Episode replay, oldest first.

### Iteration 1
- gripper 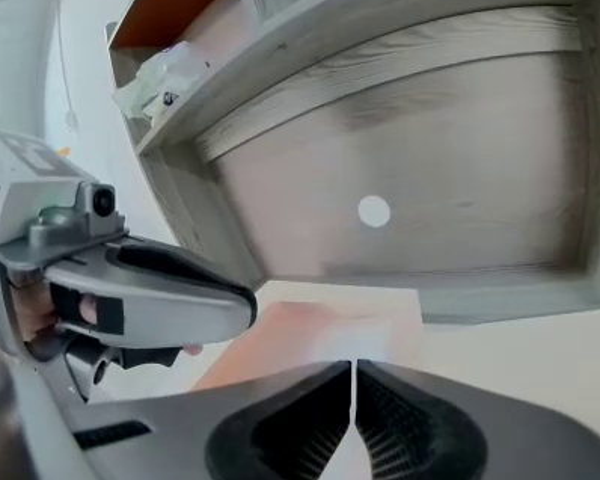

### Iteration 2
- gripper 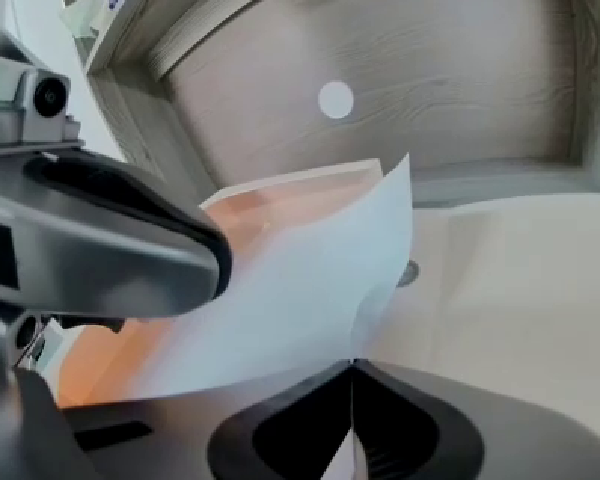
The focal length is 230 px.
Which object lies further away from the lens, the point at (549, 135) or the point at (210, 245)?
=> The point at (549, 135)
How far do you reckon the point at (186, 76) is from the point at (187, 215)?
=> Around 16.3 in
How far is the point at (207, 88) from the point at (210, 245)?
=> Around 15.4 in
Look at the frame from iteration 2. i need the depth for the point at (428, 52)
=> Around 7.3 in
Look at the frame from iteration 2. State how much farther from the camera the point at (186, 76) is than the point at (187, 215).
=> Around 10.5 in
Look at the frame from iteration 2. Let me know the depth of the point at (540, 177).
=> Around 6.0 in
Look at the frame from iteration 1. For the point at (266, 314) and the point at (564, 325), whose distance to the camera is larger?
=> The point at (266, 314)
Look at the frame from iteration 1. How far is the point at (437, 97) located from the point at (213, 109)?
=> Around 11.9 in
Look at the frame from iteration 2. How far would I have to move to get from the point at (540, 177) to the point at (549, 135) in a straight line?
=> Around 2.8 in
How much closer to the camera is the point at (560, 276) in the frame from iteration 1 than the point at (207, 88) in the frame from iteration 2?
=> 6.8 in
